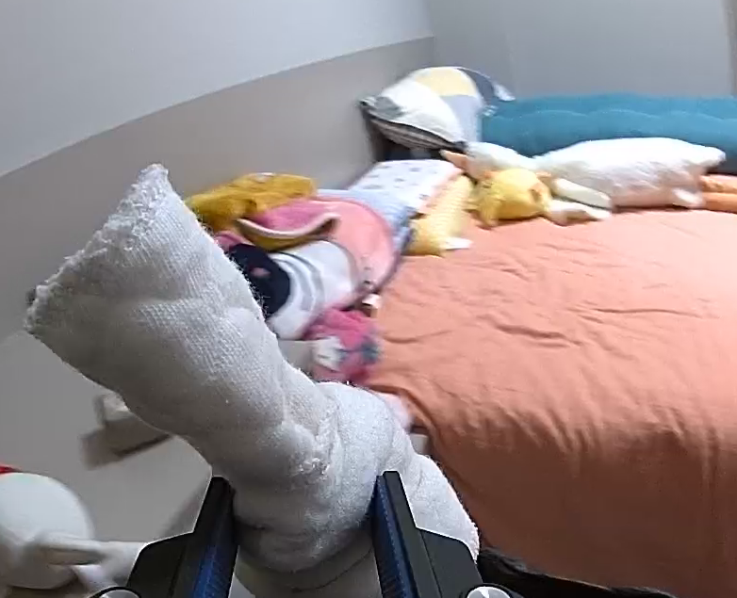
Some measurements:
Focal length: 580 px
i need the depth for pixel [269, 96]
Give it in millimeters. 1350 mm
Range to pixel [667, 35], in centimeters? 234.5 cm
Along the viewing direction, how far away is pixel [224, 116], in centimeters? 118.6 cm
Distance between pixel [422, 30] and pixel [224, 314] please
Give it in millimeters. 2847 mm
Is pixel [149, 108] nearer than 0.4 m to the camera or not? nope
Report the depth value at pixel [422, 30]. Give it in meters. 2.596 m
